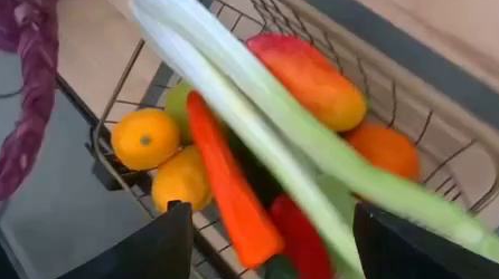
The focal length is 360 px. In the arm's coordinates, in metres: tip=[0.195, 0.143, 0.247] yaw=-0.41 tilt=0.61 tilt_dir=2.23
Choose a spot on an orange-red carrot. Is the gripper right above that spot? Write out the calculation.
Orange-red carrot: at (259, 242)
Going straight down, the gripper lands at: (373, 172)
Error right in the picture ≈ -0.080 m
Error up in the picture ≈ -0.058 m
Picture right, in the arm's axes = (cos(yaw), sin(yaw)) = (cos(-0.41), sin(-0.41)) = (0.917, -0.399)
Picture up, in the arm's axes = (-sin(yaw), cos(yaw)) = (0.399, 0.917)
Move = error right × picture right + error up × picture up = -0.080 × (0.917, -0.399) + (-0.058) × (0.399, 0.917) = (-0.097, -0.021) m
New position = tip + move = (0.195, 0.143) + (-0.097, -0.021) = (0.098, 0.122) m
Length of the move = √((-0.097)² + (-0.021)²) = 0.099 m
Lined up (within 0.02 m)? 0.099 ≥ 0.02, so no
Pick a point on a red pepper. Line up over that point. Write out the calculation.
Red pepper: at (306, 251)
Going straight down, the gripper lands at: (373, 172)
Error right in the picture ≈ -0.057 m
Error up in the picture ≈ -0.070 m
Picture right, in the arm's axes = (cos(yaw), sin(yaw)) = (cos(-0.41), sin(-0.41)) = (0.917, -0.399)
Picture up, in the arm's axes = (-sin(yaw), cos(yaw)) = (0.399, 0.917)
Move = error right × picture right + error up × picture up = -0.057 × (0.917, -0.399) + (-0.070) × (0.399, 0.917) = (-0.080, -0.041) m
New position = tip + move = (0.195, 0.143) + (-0.080, -0.041) = (0.115, 0.102) m
Length of the move = √((-0.080)² + (-0.041)²) = 0.090 m
Already lined up (within 0.02 m)? 0.090 ≥ 0.02, so no
